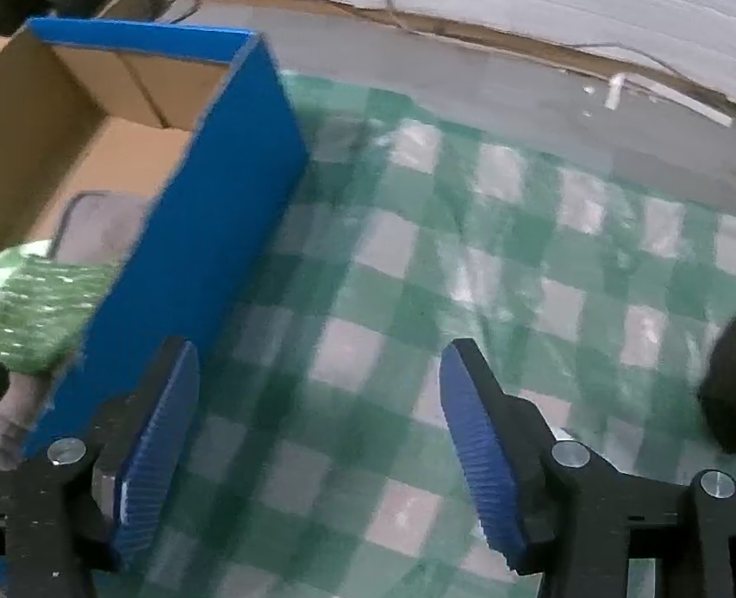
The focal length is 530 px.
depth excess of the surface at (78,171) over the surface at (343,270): 0.079m
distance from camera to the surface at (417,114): 0.331m
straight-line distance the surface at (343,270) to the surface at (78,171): 0.248m
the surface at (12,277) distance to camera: 0.266m
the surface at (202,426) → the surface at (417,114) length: 0.233m
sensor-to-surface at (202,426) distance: 0.282m
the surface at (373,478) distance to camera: 0.267m
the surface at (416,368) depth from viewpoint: 0.285m
